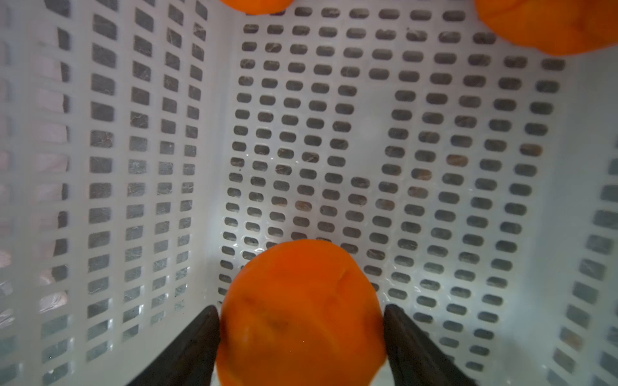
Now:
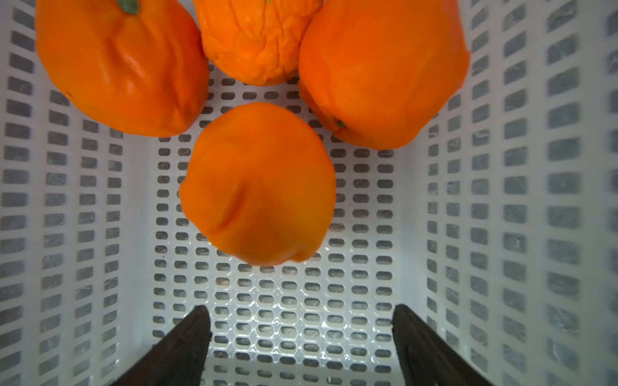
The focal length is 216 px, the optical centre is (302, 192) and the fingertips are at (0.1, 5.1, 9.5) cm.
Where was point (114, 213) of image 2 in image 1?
[196, 91]
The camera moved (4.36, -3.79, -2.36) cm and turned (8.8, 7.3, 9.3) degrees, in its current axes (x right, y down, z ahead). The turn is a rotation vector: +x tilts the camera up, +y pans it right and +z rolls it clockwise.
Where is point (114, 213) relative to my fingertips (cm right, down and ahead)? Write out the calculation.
Same point in image 1: (196, 91)
Lens distortion: small, but non-square pixels can throw off triangulation
Depth ≈ 14.8 cm
Right of the camera = (x - centre x) · depth / focal length = (114 - 302) · 14.8 / 216 = -12.9 cm
Down from the camera = (y - centre y) · depth / focal length = (213 - 192) · 14.8 / 216 = 1.4 cm
From the fingertips = (right, down, depth) - fingertips = (-12.9, 1.4, 14.8) - (0.1, 5.1, 9.5) = (-13.0, -3.7, 5.3) cm
Between the fingers? no
